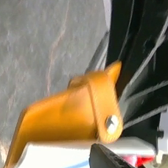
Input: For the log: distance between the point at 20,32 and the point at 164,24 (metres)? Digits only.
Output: 0.210
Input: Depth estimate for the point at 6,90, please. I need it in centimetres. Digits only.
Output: 37.9
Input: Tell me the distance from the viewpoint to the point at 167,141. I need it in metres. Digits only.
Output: 0.537
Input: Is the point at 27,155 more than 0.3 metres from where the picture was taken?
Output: No.
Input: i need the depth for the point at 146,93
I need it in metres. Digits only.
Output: 0.286
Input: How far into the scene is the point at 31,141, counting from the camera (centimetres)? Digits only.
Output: 18.9
